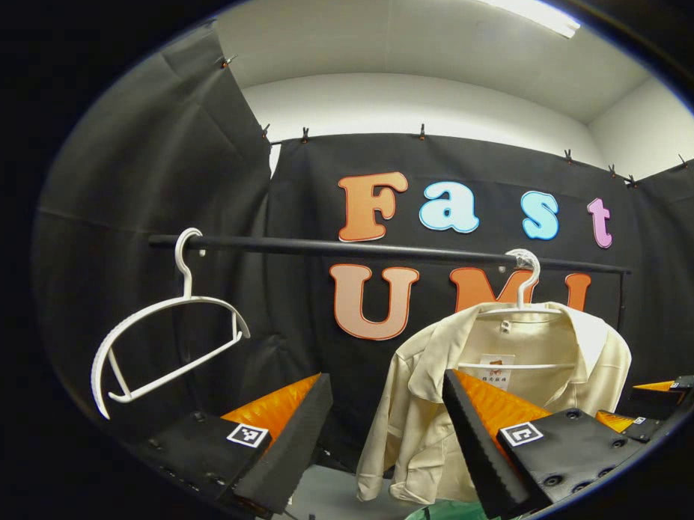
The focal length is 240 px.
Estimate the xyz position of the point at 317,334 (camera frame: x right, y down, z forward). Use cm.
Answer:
(-12.9, 34.0, 92.3)

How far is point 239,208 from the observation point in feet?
2.844

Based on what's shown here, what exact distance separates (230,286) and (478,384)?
2.582 ft

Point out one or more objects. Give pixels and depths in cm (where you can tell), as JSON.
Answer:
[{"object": "cream button-up shirt", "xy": [425, 397], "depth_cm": 26.5}, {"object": "hamper", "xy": [448, 517]}, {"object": "empty white hanger", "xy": [163, 345]}, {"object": "black rail", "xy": [388, 251], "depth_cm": 26.3}]

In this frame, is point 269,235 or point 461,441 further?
point 269,235

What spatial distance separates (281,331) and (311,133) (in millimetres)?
1253

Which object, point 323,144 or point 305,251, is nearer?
point 305,251

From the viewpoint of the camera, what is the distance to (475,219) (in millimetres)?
819

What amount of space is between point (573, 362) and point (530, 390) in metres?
0.083

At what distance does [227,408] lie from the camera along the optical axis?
1.888ft

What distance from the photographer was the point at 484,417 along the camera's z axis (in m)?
0.069

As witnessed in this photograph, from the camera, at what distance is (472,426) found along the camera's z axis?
0.212 feet

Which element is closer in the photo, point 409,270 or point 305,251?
point 305,251

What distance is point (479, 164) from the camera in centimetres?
86.9

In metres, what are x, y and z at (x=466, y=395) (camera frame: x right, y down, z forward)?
(0.059, 0.081, 0.094)

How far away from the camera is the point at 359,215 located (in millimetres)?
962

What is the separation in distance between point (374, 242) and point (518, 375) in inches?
28.93

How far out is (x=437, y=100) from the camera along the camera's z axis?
1086mm
